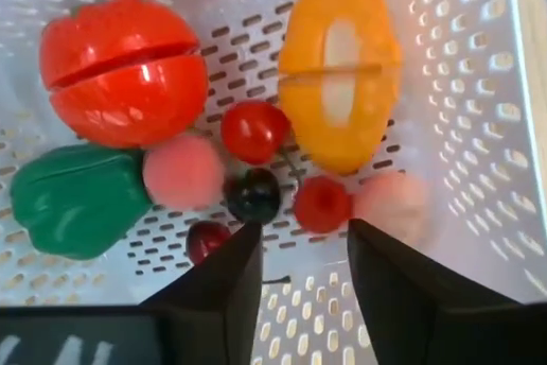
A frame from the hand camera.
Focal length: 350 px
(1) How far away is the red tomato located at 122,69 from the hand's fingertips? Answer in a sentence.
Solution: The gap from the gripper tips to the red tomato located at 122,69 is around 7.8 centimetres.
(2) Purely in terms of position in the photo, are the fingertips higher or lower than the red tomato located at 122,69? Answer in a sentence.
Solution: In the photo, the fingertips appear lower than the red tomato located at 122,69.
